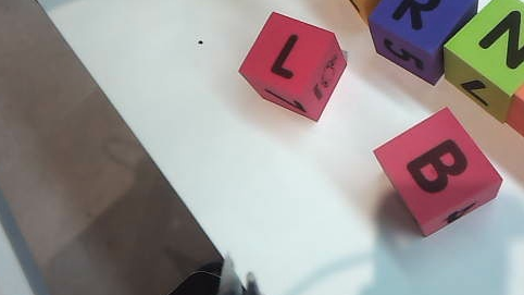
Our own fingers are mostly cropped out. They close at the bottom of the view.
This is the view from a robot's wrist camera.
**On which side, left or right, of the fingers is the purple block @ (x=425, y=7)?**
Right

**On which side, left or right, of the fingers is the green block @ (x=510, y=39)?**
Right

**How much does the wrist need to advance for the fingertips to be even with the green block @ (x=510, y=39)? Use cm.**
20.9 cm

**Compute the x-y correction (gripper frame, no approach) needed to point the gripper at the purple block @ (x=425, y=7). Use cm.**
Right: 9.2 cm / down: 3.3 cm

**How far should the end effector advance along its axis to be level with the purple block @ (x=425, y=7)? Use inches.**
9.4 in

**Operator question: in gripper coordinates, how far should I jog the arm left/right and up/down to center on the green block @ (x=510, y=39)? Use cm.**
Right: 13.6 cm / down: 4.1 cm

